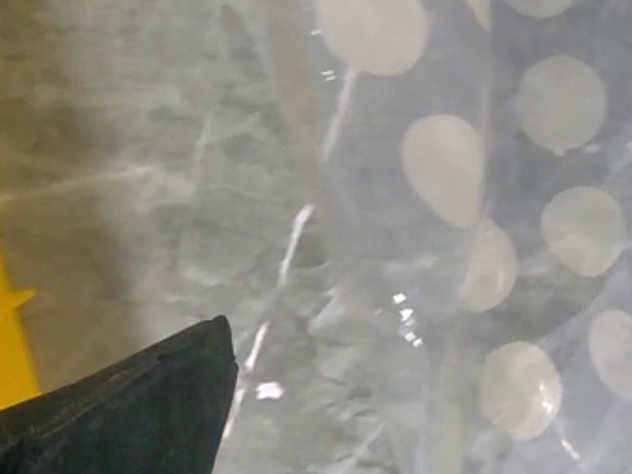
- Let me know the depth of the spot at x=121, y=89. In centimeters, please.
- Looks like 25.6 cm.
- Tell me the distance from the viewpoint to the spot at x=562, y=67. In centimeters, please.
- Around 24.4 cm.
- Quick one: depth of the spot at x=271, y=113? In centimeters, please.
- That's 25.4 cm.
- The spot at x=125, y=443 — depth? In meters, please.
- It's about 0.114 m away.
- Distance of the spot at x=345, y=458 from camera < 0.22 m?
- No
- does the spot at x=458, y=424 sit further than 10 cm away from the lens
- Yes
